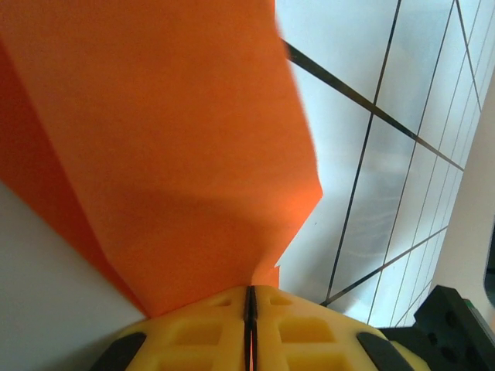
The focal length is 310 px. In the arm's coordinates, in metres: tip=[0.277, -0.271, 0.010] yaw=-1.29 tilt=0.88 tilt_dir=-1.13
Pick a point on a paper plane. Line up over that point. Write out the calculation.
Paper plane: pixel (170, 139)
Spot straight below the gripper: (240, 292)
Gap right in the picture ≈ -0.023 m
Gap up in the picture ≈ 0.051 m
Picture right, in the arm's axes = (cos(yaw), sin(yaw)) = (cos(-1.29), sin(-1.29)) = (0.277, -0.961)
Picture up, in the arm's axes = (-sin(yaw), cos(yaw)) = (0.961, 0.277)
Move = gap right × picture right + gap up × picture up = -0.023 × (0.277, -0.961) + 0.051 × (0.961, 0.277) = (0.043, 0.036) m
Goal = tip + move = (0.277, -0.271) + (0.043, 0.036) = (0.320, -0.235) m
Length of the move = √(0.043² + 0.036²) = 0.056 m
Lined up before the move (within 0.02 m)? 0.056 ≥ 0.02, so no
